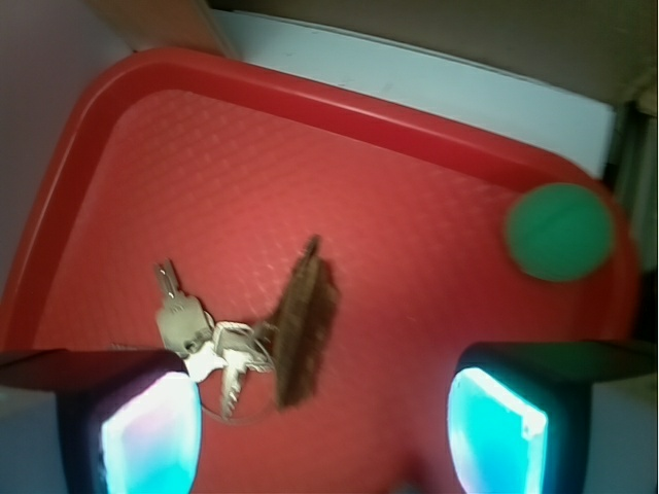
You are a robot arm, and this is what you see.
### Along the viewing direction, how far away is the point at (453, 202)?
Somewhere near 171 mm.

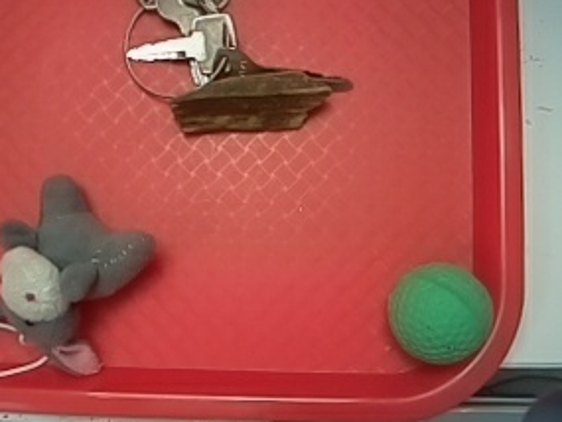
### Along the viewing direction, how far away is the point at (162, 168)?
Somewhere near 297 mm.

